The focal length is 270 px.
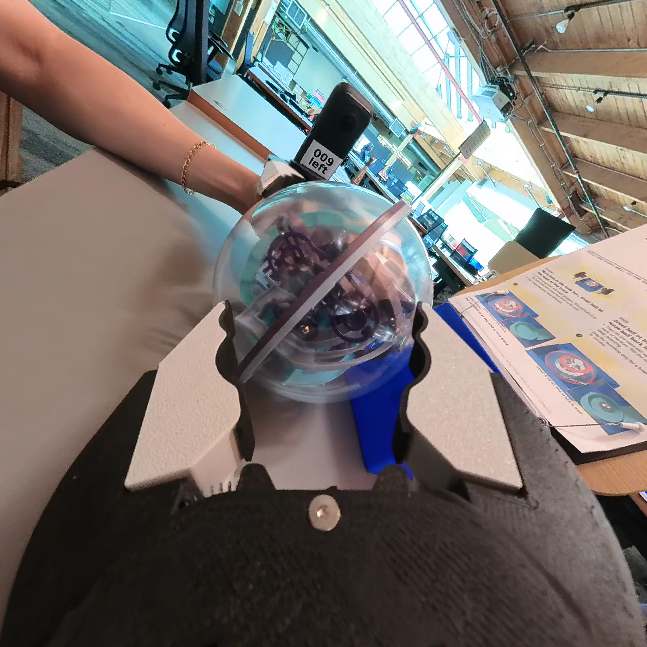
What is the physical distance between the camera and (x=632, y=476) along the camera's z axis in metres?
0.272

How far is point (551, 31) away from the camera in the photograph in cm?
364.7

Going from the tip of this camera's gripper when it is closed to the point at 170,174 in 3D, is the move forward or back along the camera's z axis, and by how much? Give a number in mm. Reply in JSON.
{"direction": "forward", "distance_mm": 156}

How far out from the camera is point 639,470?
0.894ft

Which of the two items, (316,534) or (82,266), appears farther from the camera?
(82,266)

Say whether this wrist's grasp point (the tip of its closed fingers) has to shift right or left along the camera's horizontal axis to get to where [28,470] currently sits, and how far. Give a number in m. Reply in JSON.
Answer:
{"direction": "left", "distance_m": 0.127}

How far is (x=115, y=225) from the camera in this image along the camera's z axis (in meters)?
0.238

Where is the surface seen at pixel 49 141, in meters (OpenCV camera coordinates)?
(-1.375, -0.916, 1.363)

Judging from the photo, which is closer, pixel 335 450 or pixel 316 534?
pixel 316 534

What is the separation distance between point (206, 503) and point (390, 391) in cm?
21.0

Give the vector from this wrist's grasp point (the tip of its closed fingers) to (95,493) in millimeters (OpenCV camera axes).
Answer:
(-47, 49, -97)

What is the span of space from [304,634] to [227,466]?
0.130ft

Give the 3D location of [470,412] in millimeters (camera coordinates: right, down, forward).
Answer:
(40, 24, 73)

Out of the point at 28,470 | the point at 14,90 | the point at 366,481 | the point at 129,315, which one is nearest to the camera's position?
the point at 28,470

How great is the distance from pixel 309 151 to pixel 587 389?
431mm

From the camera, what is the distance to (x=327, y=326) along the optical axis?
13.8 cm

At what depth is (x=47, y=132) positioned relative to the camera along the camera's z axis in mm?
1398

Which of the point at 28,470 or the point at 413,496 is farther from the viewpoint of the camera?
the point at 28,470

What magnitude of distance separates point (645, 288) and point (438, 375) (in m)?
0.513

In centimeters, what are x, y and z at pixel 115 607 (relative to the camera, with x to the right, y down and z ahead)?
(-3.0, 4.1, 3.9)

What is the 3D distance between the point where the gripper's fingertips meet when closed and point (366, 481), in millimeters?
174

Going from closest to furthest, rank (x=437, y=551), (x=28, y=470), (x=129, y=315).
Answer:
(x=437, y=551), (x=28, y=470), (x=129, y=315)

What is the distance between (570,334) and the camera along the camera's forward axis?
381 mm

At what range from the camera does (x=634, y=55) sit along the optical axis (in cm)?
300.5

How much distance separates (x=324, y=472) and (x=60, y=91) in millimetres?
426

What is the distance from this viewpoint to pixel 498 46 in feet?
13.987

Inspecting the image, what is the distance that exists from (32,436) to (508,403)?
0.194 m
